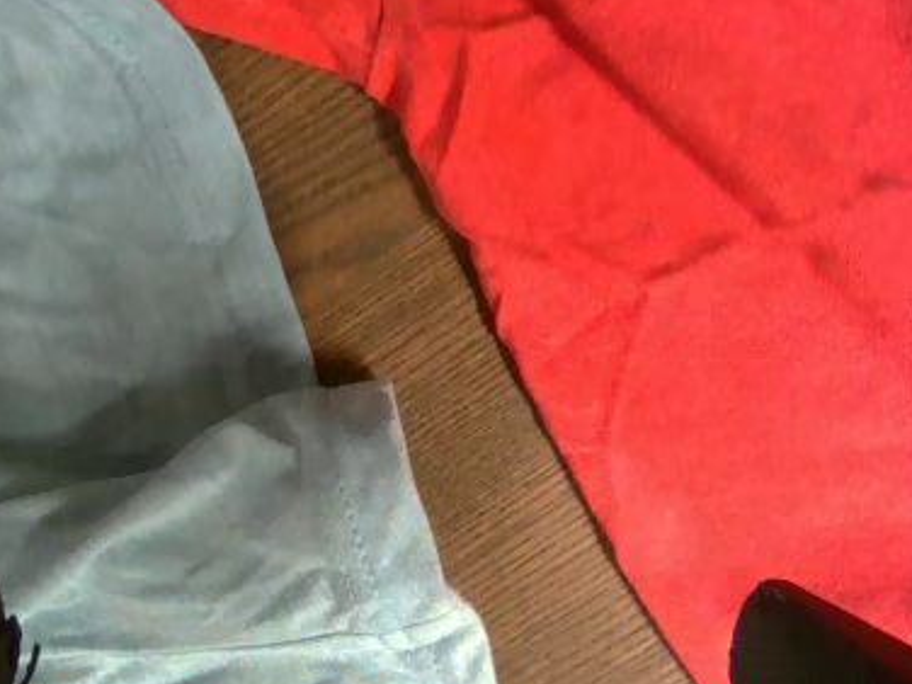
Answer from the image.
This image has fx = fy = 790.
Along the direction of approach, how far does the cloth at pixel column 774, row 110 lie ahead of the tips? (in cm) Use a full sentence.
The remaining forward travel before the fingers are even with the cloth at pixel column 774, row 110 is 10.6 cm.
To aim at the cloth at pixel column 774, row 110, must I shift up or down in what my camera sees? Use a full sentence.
For the fingers to point right at the cloth at pixel column 774, row 110, the wrist-cam view says move up.
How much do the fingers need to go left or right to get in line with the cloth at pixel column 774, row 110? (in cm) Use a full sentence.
Measured left/right from the fingertips, the cloth at pixel column 774, row 110 sits 8.8 cm right.
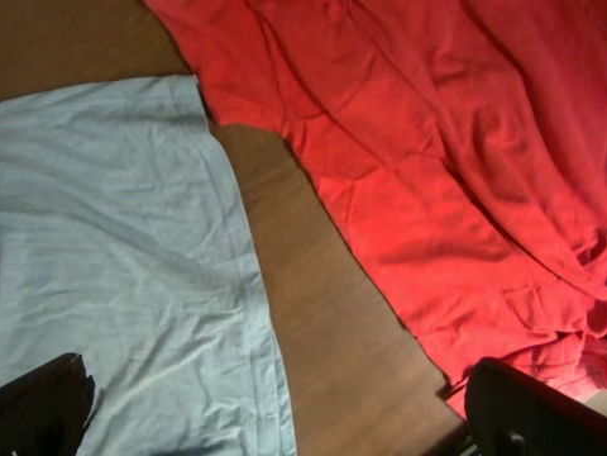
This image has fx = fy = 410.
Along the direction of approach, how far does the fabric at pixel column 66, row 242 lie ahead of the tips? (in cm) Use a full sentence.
The remaining forward travel before the fingers are even with the fabric at pixel column 66, row 242 is 25.9 cm.
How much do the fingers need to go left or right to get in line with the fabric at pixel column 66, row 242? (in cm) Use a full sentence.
Measured left/right from the fingertips, the fabric at pixel column 66, row 242 sits 19.4 cm left.
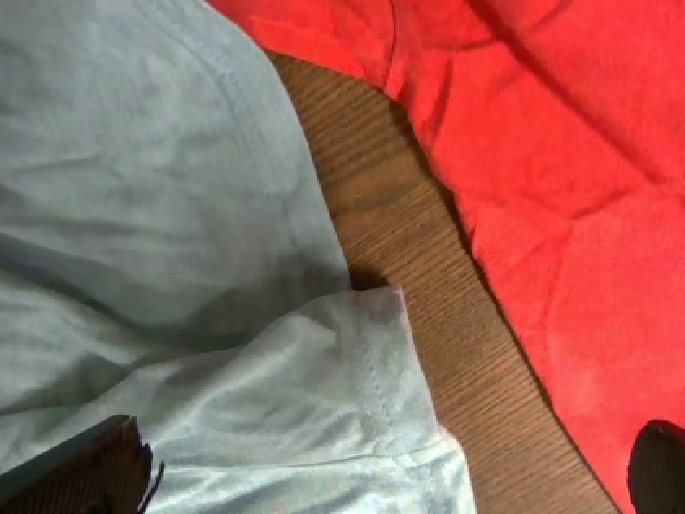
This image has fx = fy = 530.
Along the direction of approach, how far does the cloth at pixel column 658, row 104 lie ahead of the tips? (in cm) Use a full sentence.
The remaining forward travel before the fingers are even with the cloth at pixel column 658, row 104 is 10.6 cm.
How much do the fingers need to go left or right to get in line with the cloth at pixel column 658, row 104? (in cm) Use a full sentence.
Measured left/right from the fingertips, the cloth at pixel column 658, row 104 sits 8.8 cm right.
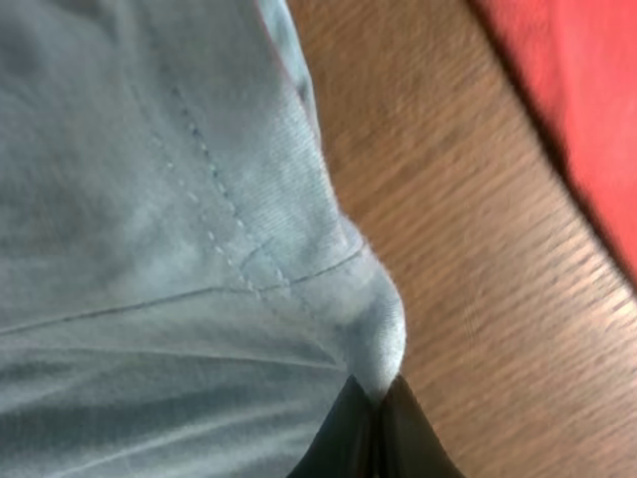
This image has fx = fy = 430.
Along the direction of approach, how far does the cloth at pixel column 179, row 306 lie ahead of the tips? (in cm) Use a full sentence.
The remaining forward travel before the fingers are even with the cloth at pixel column 179, row 306 is 0.6 cm.
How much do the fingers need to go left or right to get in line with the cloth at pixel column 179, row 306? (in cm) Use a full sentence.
Measured left/right from the fingertips, the cloth at pixel column 179, row 306 sits 4.2 cm left.
